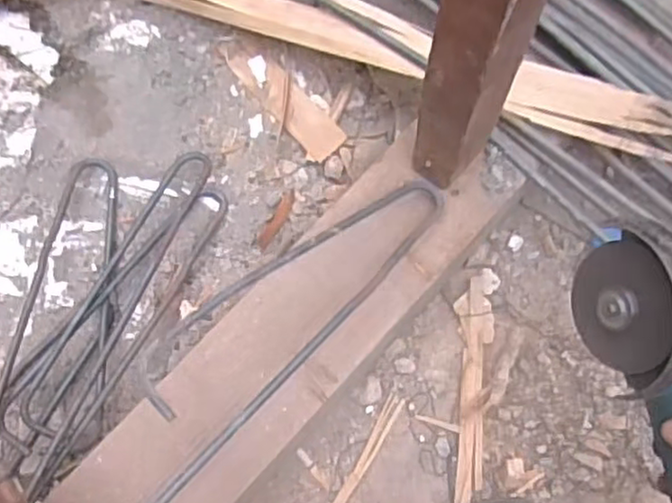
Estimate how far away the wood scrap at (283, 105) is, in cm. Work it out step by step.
Opposite edges: (223, 48), (324, 161)
True size ~ 16.0 cm
Size in the image = sqrt((324 - 223)**2 + (161 - 48)**2) = 152 px
Focal length ~ 680 px
Depth = focal length * true size / size in the image = 680 * 16.0 / 152 = 71.6 cm
